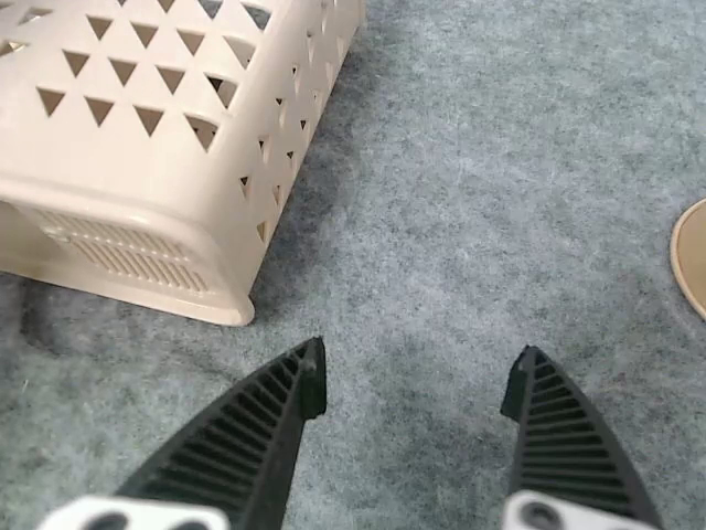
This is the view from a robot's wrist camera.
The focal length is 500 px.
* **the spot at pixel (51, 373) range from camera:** 19.8 cm.
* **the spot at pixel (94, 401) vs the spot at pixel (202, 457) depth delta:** 10.4 cm.
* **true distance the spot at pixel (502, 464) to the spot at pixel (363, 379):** 5.5 cm.
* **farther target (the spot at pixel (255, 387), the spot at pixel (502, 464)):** The spot at pixel (502, 464).
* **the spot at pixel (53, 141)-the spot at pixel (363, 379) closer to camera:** The spot at pixel (53, 141).
